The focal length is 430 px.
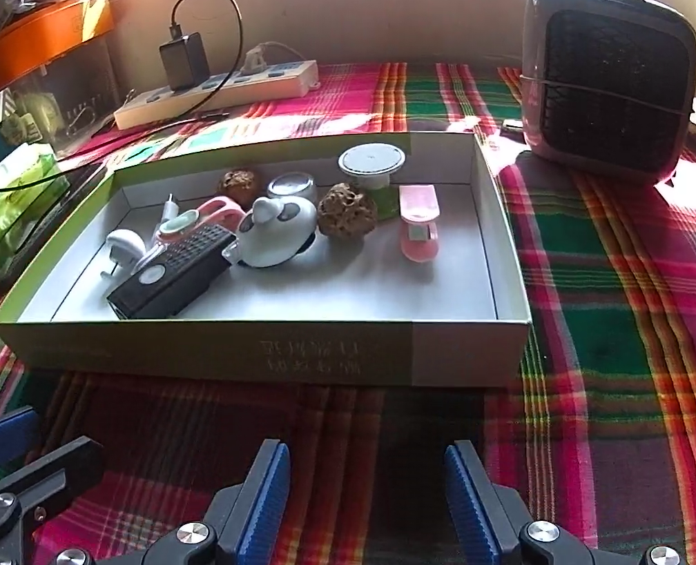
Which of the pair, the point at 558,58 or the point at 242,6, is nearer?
the point at 558,58

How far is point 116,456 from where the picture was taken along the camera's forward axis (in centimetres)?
14.0

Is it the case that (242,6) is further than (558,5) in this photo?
Yes

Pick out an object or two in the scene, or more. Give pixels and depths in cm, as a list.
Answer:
- brown walnut (344, 212): 19.9 cm
- shallow cardboard box (228, 358): 14.6 cm
- pink stapler (418, 225): 18.4 cm
- small heater (607, 81): 20.2 cm
- white round gadget (275, 230): 20.1 cm

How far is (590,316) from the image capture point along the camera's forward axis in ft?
0.540

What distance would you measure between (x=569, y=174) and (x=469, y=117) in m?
0.116

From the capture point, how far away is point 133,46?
544 millimetres

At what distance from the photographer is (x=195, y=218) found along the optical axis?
212mm

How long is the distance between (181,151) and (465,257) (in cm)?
27.7

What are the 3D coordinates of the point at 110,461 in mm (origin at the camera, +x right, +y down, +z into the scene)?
(-96, 68, 139)

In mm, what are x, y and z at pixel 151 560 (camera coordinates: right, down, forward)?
(-38, 51, 61)

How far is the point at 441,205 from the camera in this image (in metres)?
0.230

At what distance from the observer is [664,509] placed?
0.324ft

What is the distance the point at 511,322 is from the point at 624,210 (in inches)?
6.68

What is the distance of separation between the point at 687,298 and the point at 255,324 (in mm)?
204

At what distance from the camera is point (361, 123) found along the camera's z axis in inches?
13.30

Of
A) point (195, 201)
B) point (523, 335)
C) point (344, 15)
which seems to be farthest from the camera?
point (344, 15)

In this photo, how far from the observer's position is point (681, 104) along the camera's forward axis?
0.185m
